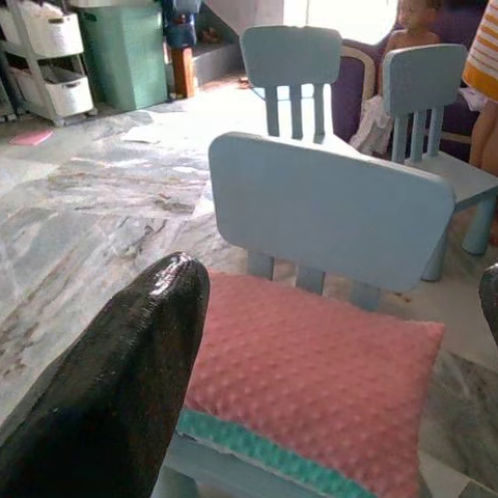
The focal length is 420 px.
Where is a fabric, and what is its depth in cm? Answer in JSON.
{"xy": [324, 376], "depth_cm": 51.0}
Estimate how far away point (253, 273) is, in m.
0.719
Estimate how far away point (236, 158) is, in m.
0.631
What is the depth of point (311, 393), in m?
0.494
